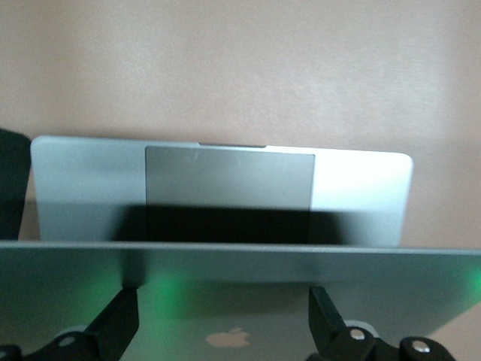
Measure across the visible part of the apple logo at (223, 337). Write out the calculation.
Physical span: about 2.6 cm
Opposite edges: (206, 337), (248, 337)
Span in pixels = 248 - 206 = 42 px
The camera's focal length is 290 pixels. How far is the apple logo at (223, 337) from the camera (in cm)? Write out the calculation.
Depth = focal length * physical span / span in pixels = 290 * 2.6 / 42 = 18.0 cm
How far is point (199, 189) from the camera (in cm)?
23.7
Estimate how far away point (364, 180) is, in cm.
24.6
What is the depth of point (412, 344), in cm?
9.6
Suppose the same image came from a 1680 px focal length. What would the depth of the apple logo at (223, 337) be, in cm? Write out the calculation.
Depth = focal length * physical span / span in pixels = 1680 * 2.6 / 42 = 104.0 cm
